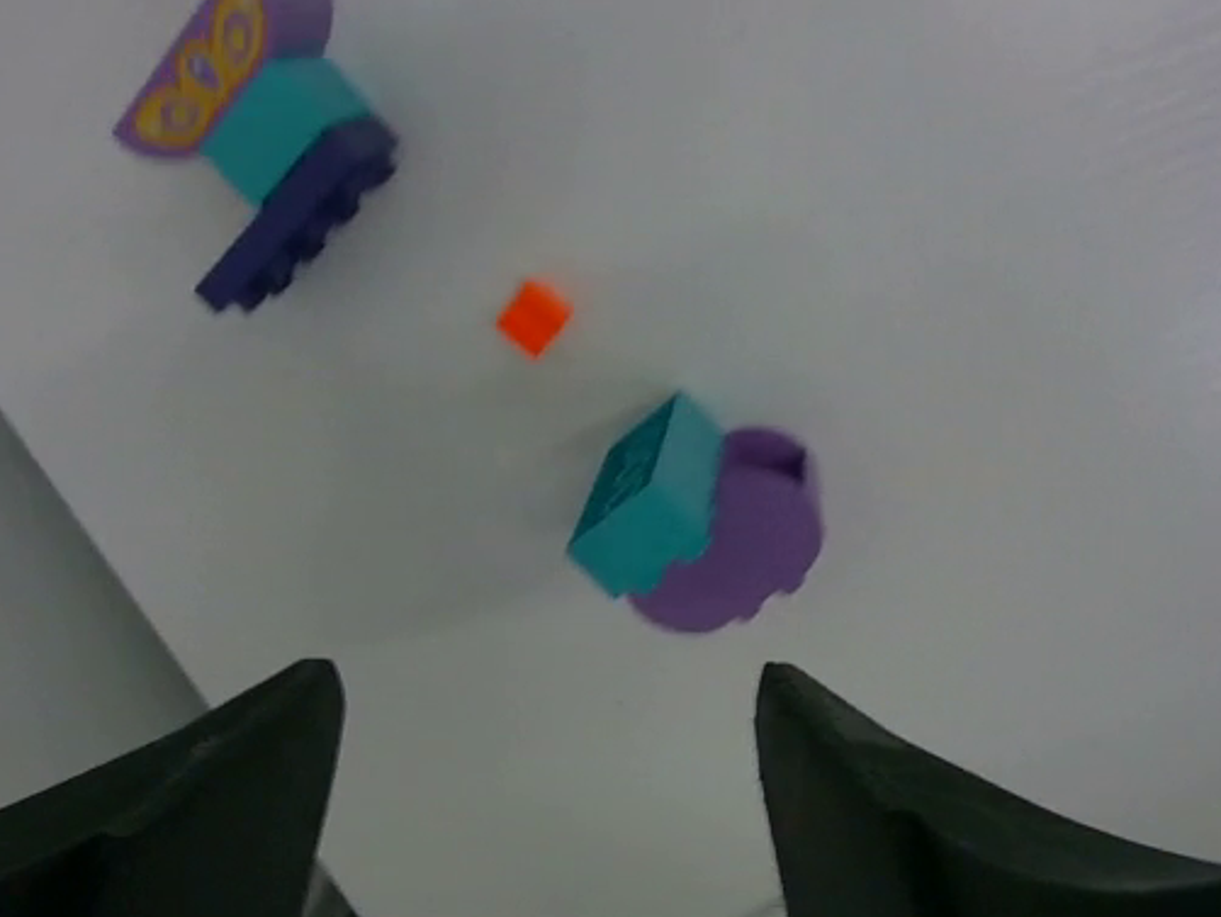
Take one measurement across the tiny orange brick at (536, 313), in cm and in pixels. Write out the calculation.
Actual size ≈ 1.9 cm
Edges: (514, 344), (553, 292)
Apparent size = √((553 - 514)² + (344 - 292)²) = 65 px
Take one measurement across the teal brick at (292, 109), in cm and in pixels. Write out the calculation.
Actual size ≈ 4.1 cm
Edges: (220, 169), (338, 72)
Apparent size = √((338 - 220)² + (169 - 72)²) = 153 px
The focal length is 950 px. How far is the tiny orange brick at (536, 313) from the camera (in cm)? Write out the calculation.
Distance from the camera = focal length · actual size / apparent size = 950 · 1.9 / 65 = 27.8 cm
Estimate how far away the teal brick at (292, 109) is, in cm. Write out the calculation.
Distance from the camera = focal length · actual size / apparent size = 950 · 4.1 / 153 = 25.5 cm
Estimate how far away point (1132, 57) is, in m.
0.215
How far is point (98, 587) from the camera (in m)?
0.452
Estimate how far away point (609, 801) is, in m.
0.373
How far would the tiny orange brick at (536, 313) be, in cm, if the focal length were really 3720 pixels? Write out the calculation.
Distance from the camera = focal length · actual size / apparent size = 3720 · 1.9 / 65 = 108.7 cm
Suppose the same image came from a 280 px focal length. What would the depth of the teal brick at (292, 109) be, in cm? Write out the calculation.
Distance from the camera = focal length · actual size / apparent size = 280 · 4.1 / 153 = 7.5 cm
